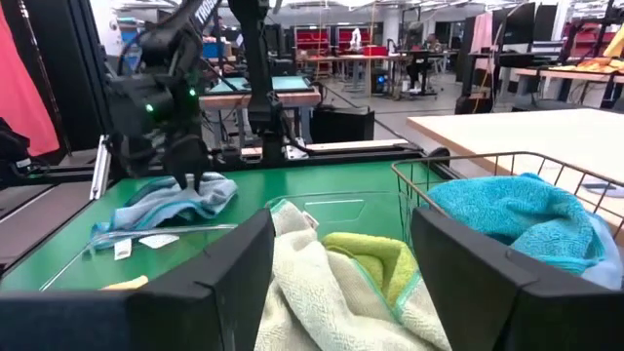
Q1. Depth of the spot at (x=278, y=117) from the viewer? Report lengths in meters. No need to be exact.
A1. The depth is 0.74 m.

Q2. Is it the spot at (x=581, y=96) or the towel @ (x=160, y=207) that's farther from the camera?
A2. The spot at (x=581, y=96) is farther.

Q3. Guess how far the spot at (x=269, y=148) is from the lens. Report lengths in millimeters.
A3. It's about 790 mm away.

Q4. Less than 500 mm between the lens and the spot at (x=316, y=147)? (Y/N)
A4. N

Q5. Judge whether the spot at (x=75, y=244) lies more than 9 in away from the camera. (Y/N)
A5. Y

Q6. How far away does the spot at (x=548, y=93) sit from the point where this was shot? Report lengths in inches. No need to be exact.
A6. Close to 133 in.

